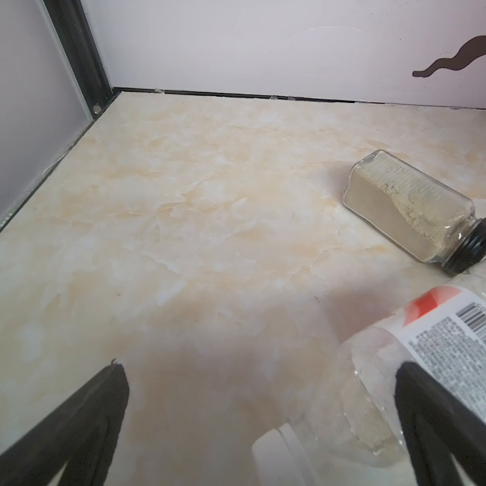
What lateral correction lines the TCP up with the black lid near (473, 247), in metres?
For the black lid near (473, 247): 0.145 metres right.
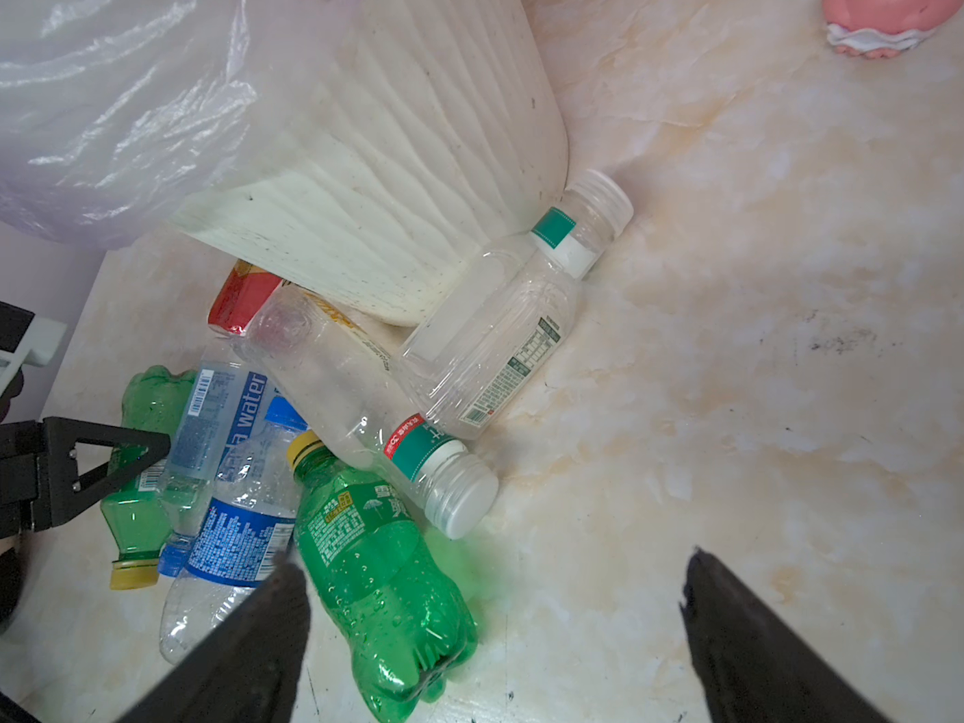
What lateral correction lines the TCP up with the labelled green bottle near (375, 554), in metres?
For the labelled green bottle near (375, 554): 0.067 metres left.
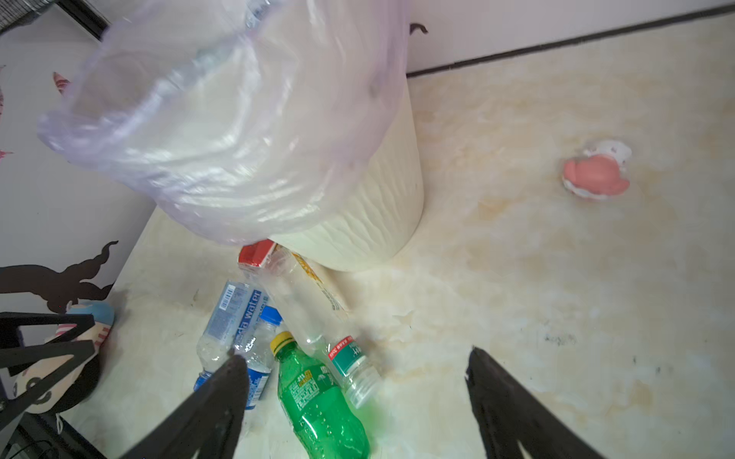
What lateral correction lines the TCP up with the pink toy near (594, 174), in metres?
For the pink toy near (594, 174): 0.262 metres right.
